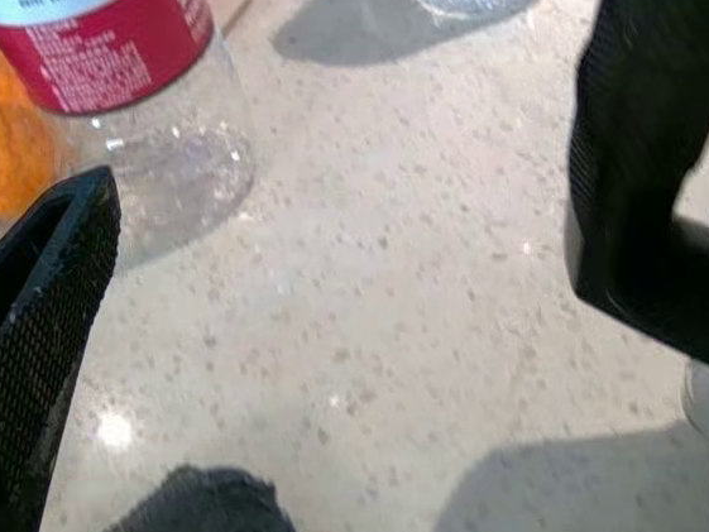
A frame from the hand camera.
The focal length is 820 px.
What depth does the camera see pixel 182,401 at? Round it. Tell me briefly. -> Close to 10 inches.
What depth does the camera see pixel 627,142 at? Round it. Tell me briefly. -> Close to 5 inches.
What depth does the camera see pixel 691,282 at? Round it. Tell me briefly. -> Close to 6 inches.
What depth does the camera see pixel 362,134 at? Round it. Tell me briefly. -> Close to 12 inches.
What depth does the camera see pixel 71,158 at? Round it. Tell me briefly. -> Close to 10 inches.
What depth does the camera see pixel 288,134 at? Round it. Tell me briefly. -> Close to 12 inches.
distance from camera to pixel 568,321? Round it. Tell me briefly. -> Estimated at 9 inches.
